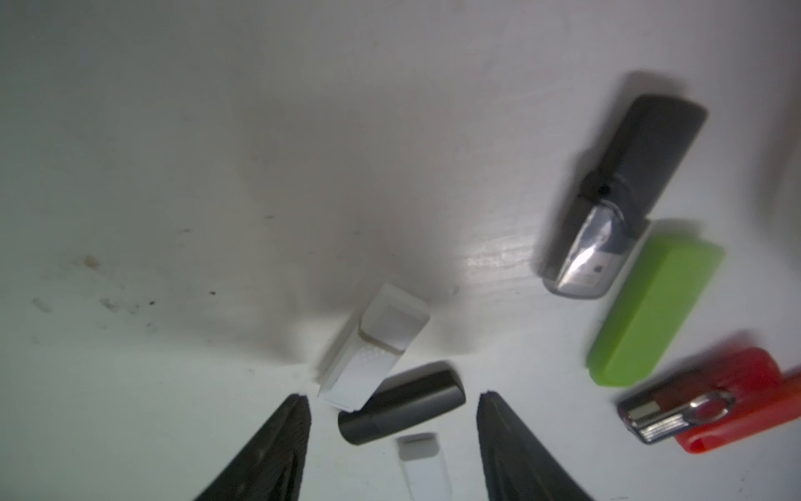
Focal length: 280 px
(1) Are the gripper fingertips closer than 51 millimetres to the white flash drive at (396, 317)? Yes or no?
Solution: yes
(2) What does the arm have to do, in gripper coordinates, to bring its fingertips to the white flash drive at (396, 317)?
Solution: left 1 millimetre, then up 23 millimetres, then forward 16 millimetres
